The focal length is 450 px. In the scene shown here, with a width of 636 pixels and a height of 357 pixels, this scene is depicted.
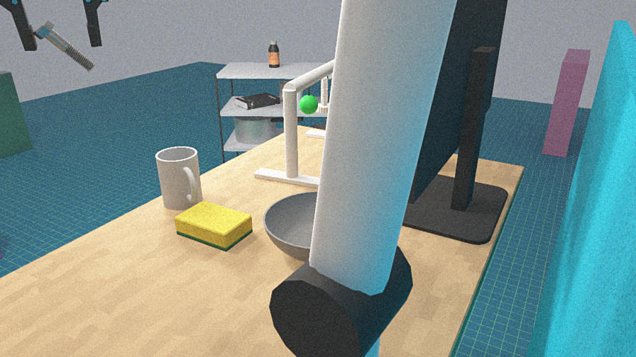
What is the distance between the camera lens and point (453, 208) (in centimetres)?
78.5

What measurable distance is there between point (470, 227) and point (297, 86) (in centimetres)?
39.7

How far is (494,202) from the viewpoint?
80.8 centimetres

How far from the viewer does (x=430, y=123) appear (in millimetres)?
555

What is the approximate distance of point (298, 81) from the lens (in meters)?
0.851

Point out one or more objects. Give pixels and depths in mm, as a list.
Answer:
- mug (179, 178): 779 mm
- bolt (324, 97): 1030 mm
- monitor (460, 129): 727 mm

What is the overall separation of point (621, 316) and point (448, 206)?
1.996ft

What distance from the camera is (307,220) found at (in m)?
0.742

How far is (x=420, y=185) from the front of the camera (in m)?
0.576

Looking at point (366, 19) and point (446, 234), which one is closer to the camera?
point (366, 19)

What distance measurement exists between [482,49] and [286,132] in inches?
14.68

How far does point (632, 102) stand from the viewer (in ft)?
1.067

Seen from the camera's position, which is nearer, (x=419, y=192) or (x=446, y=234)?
(x=419, y=192)

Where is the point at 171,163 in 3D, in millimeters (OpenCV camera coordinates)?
(-250, -25, 767)

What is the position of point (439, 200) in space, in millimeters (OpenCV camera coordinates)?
(221, 41, 815)

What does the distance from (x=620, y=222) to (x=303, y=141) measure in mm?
907

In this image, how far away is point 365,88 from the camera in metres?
0.256

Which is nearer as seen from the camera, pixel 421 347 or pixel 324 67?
pixel 421 347
